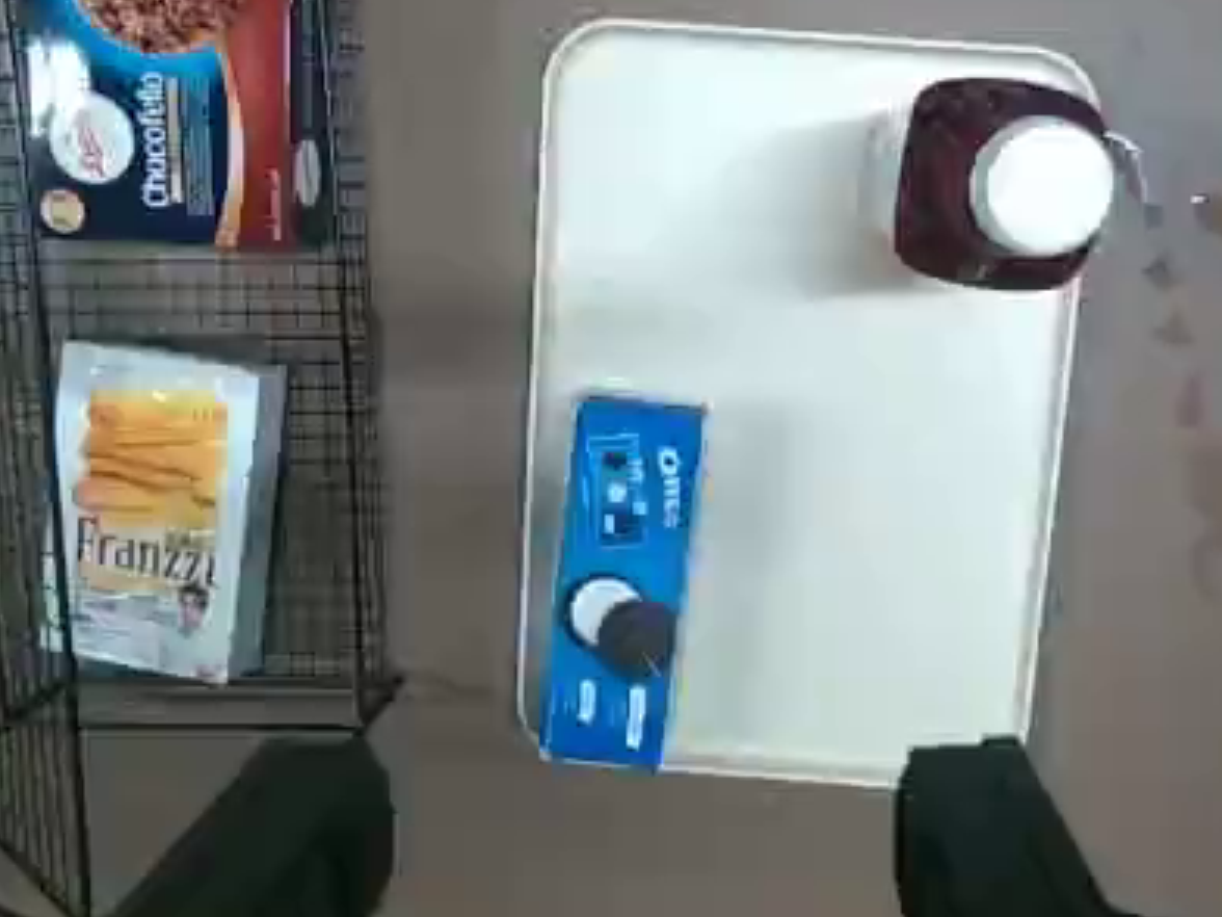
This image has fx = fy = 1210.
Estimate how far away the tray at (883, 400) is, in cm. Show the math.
Physical size ≈ 38.5 cm
Edges: (771, 775), (822, 34)
Apparent size = √((822 − 771)² + (775 − 34)²) = 743 px
Depth = focal length × physical size ÷ apparent size = 1210 × 38.5 ÷ 743 = 62.7 cm
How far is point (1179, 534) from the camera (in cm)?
62.0
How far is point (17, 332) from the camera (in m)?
0.61
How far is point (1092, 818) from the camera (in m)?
0.65
